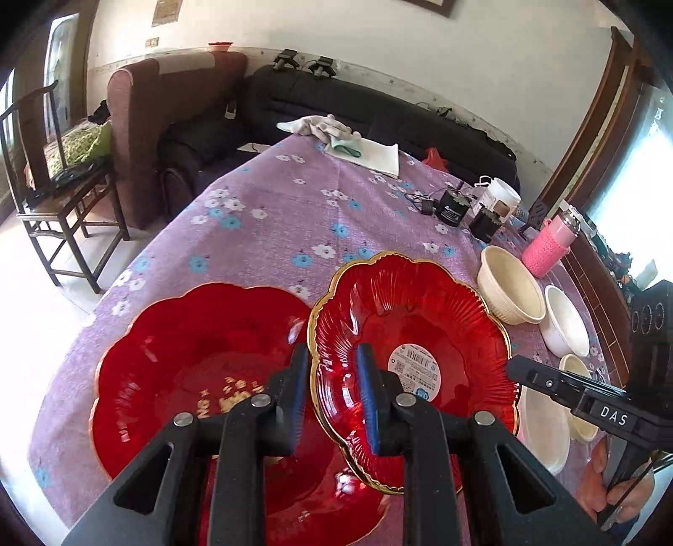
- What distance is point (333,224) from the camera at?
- 347 mm
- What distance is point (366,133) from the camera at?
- 1288 mm
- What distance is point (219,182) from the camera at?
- 329 mm
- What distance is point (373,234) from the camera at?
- 356 mm
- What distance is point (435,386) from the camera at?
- 159 mm
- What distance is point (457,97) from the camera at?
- 1212 mm
